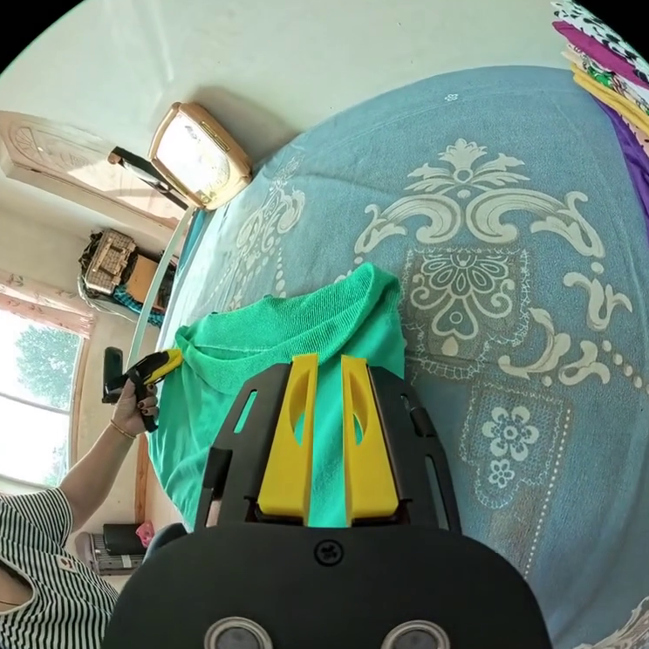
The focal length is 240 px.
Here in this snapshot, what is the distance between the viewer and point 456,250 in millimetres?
199

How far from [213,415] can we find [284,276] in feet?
0.793

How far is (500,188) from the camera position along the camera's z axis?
0.184m

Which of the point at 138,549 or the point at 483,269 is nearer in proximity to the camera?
the point at 483,269

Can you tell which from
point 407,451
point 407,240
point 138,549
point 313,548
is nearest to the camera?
point 313,548

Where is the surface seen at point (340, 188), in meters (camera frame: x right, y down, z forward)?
(0.024, -0.206, 0.345)

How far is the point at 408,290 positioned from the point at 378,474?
183mm

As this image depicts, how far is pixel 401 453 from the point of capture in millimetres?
67

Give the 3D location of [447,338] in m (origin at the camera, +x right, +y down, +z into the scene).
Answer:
(0.096, 0.009, 0.179)

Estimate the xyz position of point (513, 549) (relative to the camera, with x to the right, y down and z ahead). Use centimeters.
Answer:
(12.7, 13.9, 8.4)

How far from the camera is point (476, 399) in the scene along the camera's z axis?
0.483 feet

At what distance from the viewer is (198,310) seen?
0.588 meters

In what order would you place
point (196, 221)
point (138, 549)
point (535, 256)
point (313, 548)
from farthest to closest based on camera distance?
1. point (138, 549)
2. point (196, 221)
3. point (535, 256)
4. point (313, 548)

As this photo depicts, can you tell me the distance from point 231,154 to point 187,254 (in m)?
0.439

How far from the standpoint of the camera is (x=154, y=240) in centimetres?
166.0

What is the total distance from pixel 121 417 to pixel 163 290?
2.000 metres

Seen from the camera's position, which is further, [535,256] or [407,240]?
[407,240]

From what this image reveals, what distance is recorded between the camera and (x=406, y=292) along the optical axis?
0.712ft

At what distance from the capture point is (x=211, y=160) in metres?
0.655

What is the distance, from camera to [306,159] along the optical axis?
1.558 ft

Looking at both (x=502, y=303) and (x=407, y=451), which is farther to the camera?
(x=502, y=303)

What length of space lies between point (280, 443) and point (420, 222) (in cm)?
24.5

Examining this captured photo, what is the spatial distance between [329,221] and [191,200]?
2.693 feet
